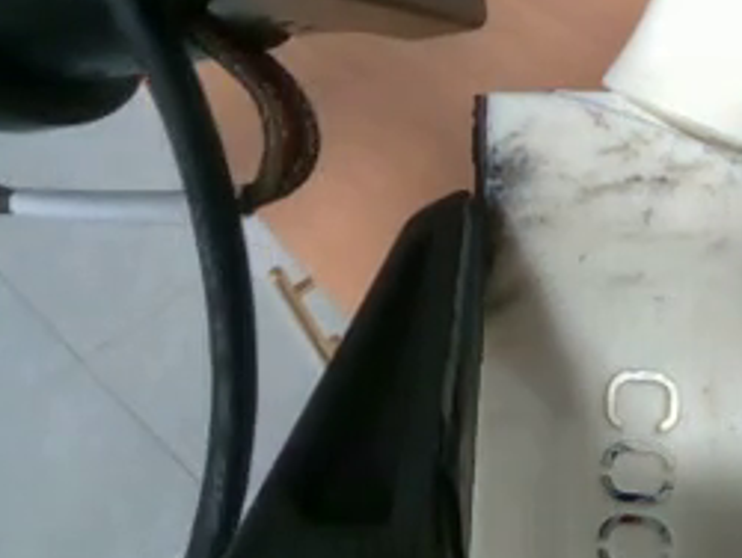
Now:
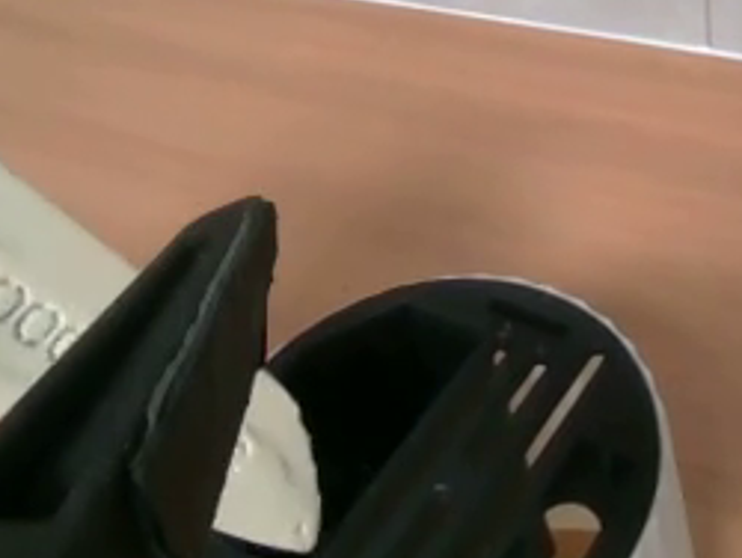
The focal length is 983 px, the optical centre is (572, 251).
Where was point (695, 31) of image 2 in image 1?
out of view
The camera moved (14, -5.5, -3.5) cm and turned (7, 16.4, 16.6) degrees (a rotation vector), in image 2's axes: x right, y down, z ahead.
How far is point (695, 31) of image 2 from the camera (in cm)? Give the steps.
Match in image 1: out of view, so can't triangulate
Depth ~ 73.9 cm
